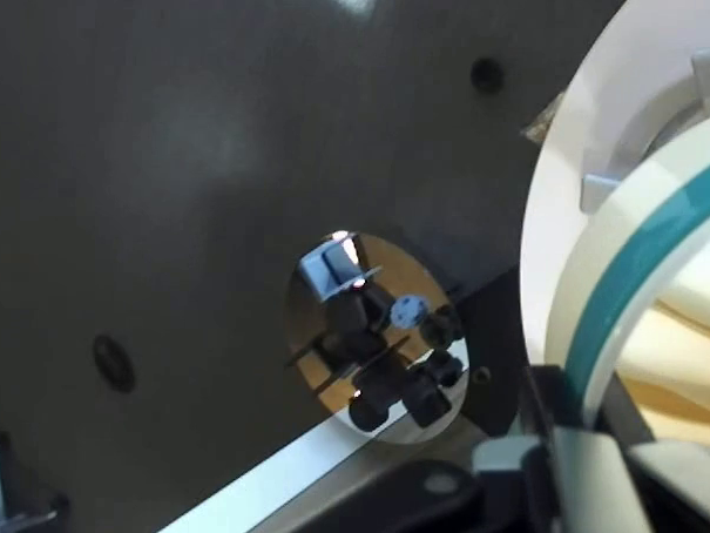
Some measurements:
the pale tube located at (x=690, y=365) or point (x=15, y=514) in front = pale tube located at (x=690, y=365)
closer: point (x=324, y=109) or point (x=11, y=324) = point (x=324, y=109)
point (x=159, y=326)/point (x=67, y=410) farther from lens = point (x=67, y=410)
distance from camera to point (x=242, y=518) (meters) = 1.64
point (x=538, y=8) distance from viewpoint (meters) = 1.65
